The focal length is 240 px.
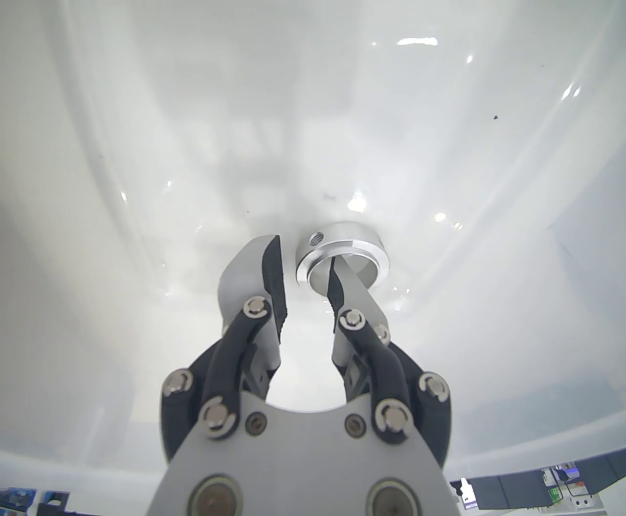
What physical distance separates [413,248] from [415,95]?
0.075m

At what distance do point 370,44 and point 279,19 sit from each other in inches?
1.12

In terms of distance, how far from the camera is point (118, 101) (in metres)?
0.076

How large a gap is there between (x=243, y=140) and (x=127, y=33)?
4.5 centimetres

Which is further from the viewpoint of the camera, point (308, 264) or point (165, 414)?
point (308, 264)

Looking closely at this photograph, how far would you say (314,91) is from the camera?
78 millimetres

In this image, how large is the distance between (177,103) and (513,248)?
0.180 m

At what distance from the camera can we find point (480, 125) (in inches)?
3.38

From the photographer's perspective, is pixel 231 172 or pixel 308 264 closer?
pixel 231 172

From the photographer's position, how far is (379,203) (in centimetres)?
10.9

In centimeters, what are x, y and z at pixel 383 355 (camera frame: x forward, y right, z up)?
(7.4, 2.5, -3.0)

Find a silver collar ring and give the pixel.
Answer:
[343, 248]

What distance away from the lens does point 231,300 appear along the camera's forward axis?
0.305 feet

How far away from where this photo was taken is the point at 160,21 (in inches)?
2.45

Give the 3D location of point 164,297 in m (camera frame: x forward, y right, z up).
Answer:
(0.151, -0.093, -0.024)

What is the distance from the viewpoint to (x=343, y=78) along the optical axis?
75 mm

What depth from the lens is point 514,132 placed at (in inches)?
3.43

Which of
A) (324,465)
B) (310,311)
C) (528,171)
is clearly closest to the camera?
(324,465)
